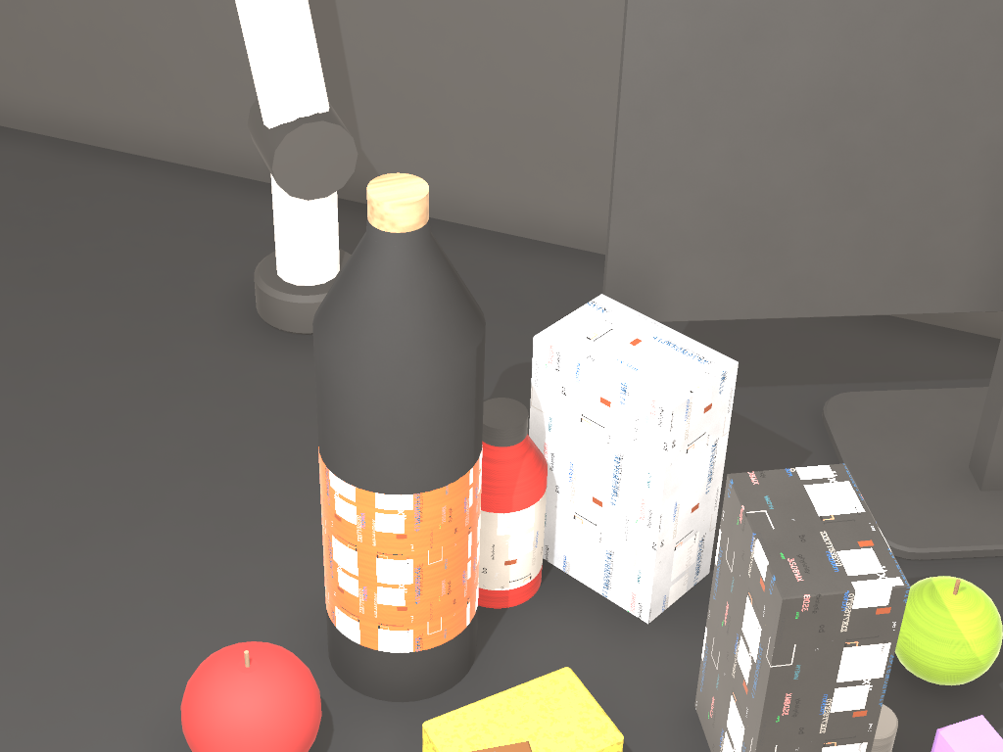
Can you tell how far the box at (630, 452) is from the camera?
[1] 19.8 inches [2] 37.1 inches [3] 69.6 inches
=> [2]
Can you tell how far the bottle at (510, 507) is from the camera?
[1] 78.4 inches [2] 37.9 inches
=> [2]
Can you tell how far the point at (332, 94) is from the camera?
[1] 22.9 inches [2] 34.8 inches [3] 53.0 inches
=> [3]
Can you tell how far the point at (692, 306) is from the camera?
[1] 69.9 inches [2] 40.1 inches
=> [2]
